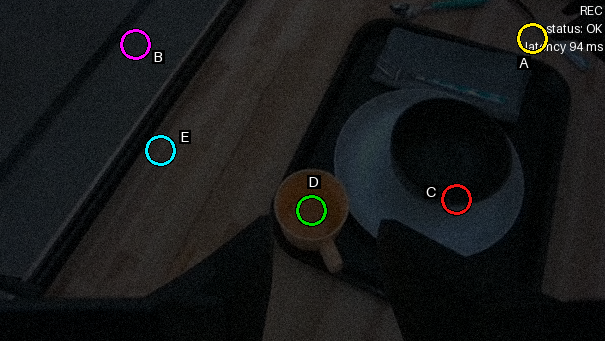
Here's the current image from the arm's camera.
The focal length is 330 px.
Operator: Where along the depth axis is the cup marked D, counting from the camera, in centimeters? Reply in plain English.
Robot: The distance from the camera to the cup marked D is 45.4 cm.
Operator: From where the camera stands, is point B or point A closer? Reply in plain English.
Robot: In the depth comparison of point B and point A, the closer one is point A.
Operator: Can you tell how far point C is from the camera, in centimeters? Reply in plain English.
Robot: In camera coordinates, point C has a depth of 46.5 cm.
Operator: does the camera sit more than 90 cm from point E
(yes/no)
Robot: no
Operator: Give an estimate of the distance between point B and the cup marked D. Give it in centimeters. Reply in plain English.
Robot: Point B and the cup marked D sit about 172.7 cm from each other.
